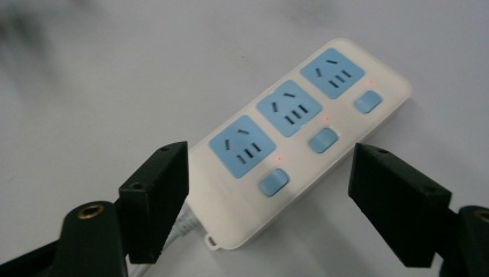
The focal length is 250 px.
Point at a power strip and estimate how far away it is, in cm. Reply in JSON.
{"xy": [260, 159], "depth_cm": 16.1}
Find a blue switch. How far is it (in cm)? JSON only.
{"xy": [276, 180], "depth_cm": 15.5}
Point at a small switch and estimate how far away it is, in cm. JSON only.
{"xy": [324, 139], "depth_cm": 16.1}
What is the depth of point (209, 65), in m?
0.234
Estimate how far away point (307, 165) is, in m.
0.156
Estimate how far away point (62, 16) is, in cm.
29.8
